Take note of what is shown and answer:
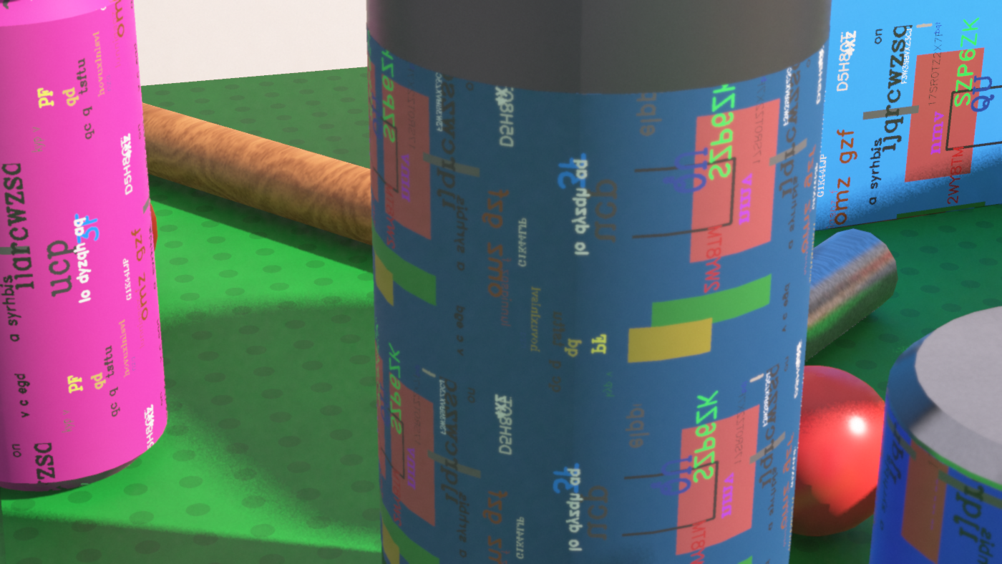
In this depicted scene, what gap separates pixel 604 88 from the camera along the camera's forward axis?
323 millimetres

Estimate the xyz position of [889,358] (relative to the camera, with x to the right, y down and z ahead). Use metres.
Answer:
(0.117, 0.023, 0.575)

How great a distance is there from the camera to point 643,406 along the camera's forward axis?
350mm

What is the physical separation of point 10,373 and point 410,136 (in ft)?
0.60

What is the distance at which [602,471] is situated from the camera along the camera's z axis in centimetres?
35.4

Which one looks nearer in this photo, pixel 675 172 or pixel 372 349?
pixel 675 172

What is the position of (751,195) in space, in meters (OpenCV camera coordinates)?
(0.045, -0.016, 0.341)

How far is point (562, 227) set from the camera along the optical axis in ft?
1.10

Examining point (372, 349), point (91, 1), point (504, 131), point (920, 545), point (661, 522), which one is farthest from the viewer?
point (372, 349)

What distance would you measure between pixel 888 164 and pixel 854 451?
222mm

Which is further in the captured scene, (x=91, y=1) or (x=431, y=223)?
(x=91, y=1)

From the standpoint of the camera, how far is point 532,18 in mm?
320

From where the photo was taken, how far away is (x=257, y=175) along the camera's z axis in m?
0.66

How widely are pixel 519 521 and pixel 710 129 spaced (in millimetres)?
85

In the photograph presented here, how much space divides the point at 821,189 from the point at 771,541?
291 mm

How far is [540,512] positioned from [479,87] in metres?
0.08

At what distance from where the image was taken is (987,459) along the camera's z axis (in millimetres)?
281

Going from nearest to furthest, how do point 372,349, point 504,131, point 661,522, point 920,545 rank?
1. point 920,545
2. point 504,131
3. point 661,522
4. point 372,349

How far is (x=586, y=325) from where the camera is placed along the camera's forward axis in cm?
34.2

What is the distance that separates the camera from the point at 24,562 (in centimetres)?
47.3

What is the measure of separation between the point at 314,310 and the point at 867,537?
0.20 meters

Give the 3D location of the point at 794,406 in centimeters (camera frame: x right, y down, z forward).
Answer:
(5.8, 2.5, 37.8)
